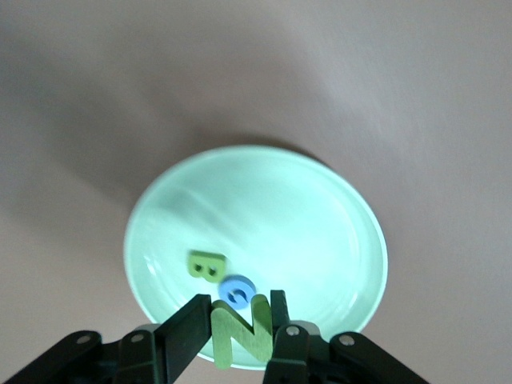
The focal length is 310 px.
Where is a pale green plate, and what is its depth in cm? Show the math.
Location: (294, 230)
Edges: (128, 225), (386, 252)
Apparent span = sqrt((386 - 128)^2 + (252 - 225)^2) = 259 px
Real span: about 18.7 cm
Distance = focal length * real span / apparent span = 310 * 18.7 / 259 = 22.4 cm
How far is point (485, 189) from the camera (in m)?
0.222
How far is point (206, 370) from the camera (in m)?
0.309
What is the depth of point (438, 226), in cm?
23.5
